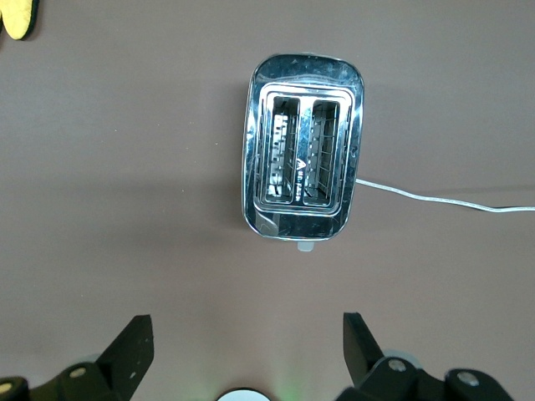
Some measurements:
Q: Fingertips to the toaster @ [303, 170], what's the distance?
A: The distance from the fingertips to the toaster @ [303, 170] is 29.5 cm.
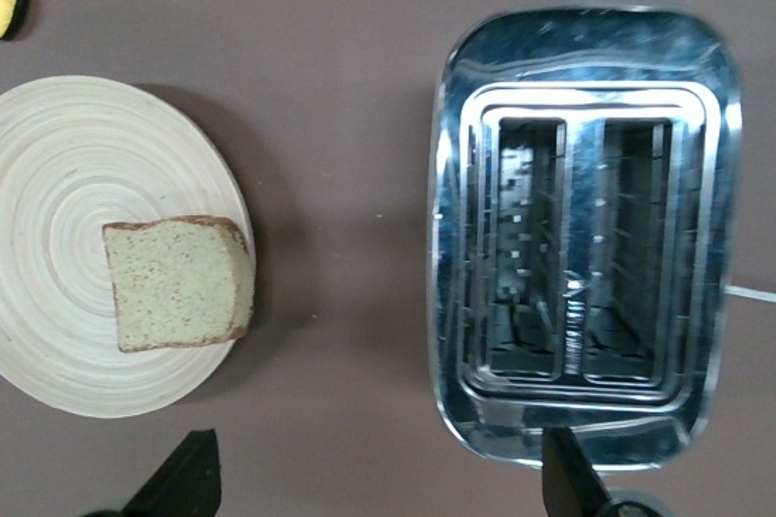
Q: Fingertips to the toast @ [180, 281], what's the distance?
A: The distance from the fingertips to the toast @ [180, 281] is 35.9 cm.
